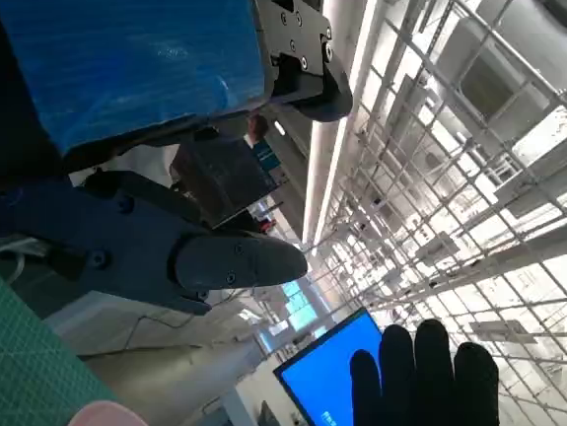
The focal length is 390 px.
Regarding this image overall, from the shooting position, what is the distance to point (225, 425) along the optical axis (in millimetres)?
993

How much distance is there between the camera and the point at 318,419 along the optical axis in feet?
3.45

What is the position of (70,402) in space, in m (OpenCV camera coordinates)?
(-0.240, 0.214, 0.427)

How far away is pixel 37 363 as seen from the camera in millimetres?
408

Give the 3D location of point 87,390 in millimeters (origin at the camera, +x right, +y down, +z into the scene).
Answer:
(-244, 221, 473)

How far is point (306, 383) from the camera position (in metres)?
1.05

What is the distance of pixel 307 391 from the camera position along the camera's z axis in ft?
3.45

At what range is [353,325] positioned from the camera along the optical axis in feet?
3.48

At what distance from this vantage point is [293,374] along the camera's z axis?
1.05 metres

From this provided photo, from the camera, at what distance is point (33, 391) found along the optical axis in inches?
14.84

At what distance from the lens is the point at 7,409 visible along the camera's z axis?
334 mm

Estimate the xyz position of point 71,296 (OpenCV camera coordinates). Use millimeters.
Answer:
(-621, 244, 1112)
